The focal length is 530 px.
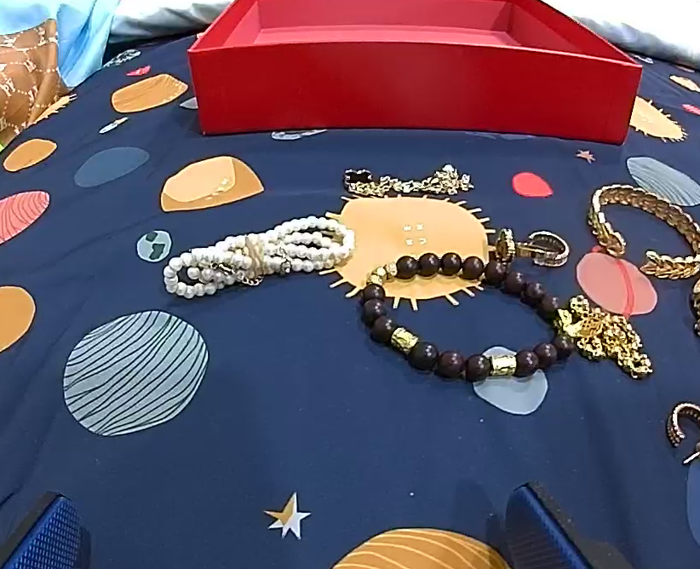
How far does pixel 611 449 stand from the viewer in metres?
0.132

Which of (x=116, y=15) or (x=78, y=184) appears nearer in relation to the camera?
(x=78, y=184)

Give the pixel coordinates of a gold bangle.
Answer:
(646, 232)

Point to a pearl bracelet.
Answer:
(259, 254)

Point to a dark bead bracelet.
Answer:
(459,318)

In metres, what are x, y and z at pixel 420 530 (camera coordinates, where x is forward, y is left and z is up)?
(0.116, -0.018, -0.059)

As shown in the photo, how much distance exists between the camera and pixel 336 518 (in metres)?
0.118

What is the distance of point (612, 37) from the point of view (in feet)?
1.441

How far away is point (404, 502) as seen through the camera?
0.122m

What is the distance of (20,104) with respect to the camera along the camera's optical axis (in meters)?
0.323

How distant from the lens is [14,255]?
0.196 metres

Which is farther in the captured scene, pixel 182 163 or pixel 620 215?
pixel 182 163

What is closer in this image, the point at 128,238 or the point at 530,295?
the point at 530,295

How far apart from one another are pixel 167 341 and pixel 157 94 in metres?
0.234

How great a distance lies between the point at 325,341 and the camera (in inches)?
6.34

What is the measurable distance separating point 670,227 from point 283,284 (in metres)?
0.184

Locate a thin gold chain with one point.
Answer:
(408, 181)

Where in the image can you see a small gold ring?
(540, 250)

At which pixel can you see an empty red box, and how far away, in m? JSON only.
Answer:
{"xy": [416, 75], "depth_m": 0.245}

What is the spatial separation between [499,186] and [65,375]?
0.639 ft

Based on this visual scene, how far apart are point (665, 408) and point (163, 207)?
0.688 ft

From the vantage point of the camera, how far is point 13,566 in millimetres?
70

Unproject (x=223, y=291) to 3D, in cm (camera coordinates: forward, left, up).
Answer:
(17.7, 4.3, -0.2)
